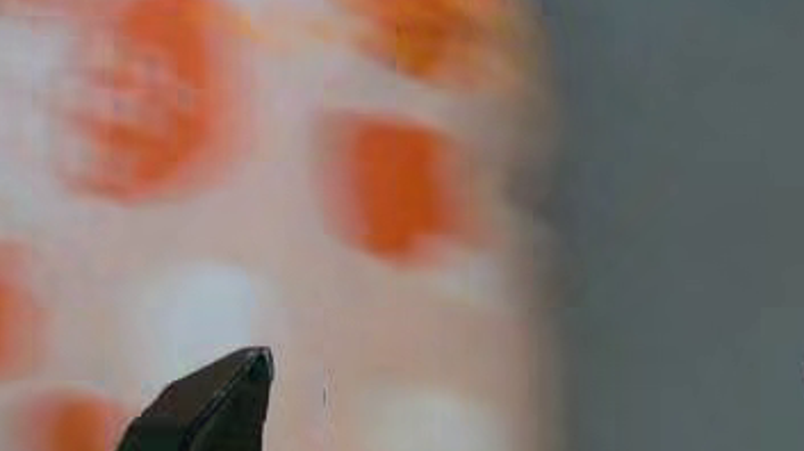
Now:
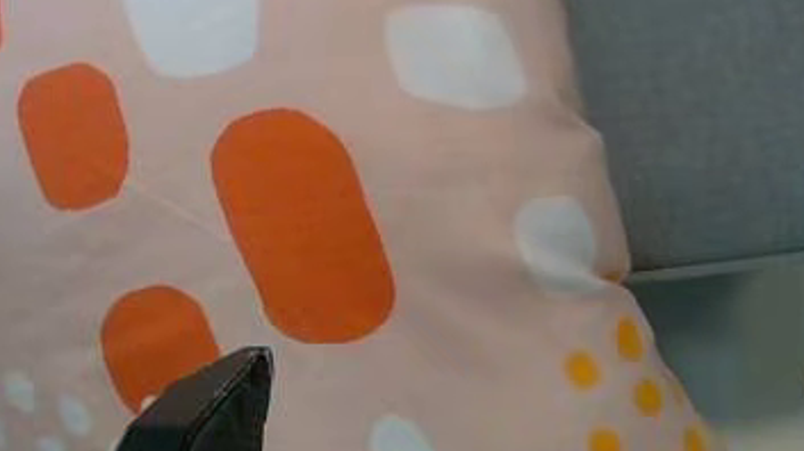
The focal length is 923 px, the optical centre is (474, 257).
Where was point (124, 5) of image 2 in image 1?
hidden
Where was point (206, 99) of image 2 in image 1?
out of view
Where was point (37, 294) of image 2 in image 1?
out of view
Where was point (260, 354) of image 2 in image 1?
on the gripper
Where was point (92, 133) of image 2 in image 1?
out of view
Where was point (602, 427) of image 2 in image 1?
out of view
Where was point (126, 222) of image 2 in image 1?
out of view
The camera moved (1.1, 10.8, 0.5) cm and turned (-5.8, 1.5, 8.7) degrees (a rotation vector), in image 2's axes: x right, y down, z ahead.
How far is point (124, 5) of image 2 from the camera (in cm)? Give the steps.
Same point in image 1: hidden, so can't triangulate
Depth ≈ 28.9 cm
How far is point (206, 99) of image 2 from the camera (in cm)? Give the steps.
Same point in image 1: out of view, so can't triangulate
Depth ≈ 28.2 cm
